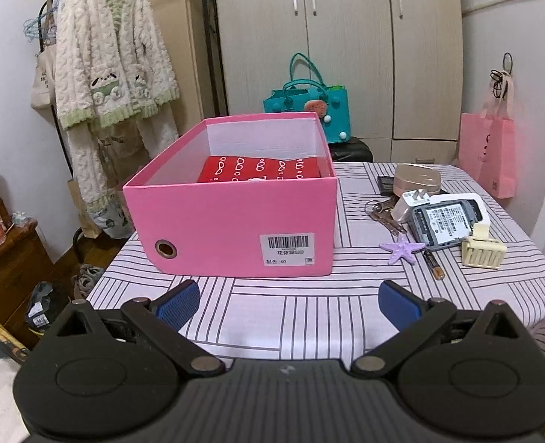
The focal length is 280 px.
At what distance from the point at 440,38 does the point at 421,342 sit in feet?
4.39

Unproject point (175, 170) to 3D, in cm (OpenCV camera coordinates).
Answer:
(-13.7, -7.2, 37.5)

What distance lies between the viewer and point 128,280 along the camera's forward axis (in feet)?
1.00

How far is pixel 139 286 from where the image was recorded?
0.30 metres

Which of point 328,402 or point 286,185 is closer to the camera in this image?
point 328,402

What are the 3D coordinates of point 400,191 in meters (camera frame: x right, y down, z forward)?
(0.184, -0.044, 0.374)

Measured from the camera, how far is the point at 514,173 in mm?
657

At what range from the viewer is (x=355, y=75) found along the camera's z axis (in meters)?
1.02

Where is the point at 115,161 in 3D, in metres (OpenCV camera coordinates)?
(-0.894, -0.335, 1.397)

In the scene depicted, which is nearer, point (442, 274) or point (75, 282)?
point (442, 274)

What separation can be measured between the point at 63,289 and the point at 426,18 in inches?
72.10

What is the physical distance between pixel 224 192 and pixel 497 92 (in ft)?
3.36

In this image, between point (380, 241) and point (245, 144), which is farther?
point (245, 144)

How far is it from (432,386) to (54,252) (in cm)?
177.2

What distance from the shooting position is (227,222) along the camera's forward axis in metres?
0.26

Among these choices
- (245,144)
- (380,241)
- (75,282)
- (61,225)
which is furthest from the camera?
(61,225)

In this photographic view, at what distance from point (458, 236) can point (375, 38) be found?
100.7cm

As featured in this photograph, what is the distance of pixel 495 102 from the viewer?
69.7 centimetres

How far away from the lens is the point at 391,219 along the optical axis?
363 millimetres

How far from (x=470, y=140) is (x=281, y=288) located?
1.03 metres

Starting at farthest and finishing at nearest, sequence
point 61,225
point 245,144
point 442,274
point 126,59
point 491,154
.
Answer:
1. point 61,225
2. point 126,59
3. point 491,154
4. point 245,144
5. point 442,274

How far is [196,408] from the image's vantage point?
0.05 meters

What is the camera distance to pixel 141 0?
83.7 centimetres
